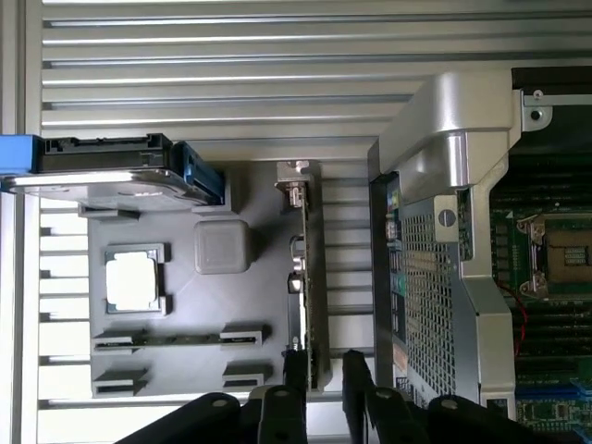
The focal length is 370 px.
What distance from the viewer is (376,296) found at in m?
0.323

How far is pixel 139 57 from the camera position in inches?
13.78

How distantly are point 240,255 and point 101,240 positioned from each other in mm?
205

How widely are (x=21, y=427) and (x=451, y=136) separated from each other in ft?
1.427

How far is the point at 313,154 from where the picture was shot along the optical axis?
34.6 centimetres

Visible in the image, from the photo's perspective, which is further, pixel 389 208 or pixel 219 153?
pixel 219 153

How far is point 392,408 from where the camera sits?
89 millimetres

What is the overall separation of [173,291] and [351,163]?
204 mm

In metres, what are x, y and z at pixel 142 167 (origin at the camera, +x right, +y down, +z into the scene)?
(-0.079, -0.030, 0.188)

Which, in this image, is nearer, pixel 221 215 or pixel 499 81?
pixel 499 81

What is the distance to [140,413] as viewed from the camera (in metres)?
0.337

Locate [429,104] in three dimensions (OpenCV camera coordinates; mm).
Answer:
(68, -62, 184)

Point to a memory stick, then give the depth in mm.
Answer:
[176,339], 319 mm

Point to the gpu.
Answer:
[313, 268]

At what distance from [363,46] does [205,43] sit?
15.3cm

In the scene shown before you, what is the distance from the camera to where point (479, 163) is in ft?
0.577

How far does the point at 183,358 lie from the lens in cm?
32.8

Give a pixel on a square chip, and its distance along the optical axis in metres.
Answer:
(132,282), 0.318 metres

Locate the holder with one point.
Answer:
(222,305)

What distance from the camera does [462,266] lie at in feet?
0.609

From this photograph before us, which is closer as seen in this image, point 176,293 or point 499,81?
point 499,81
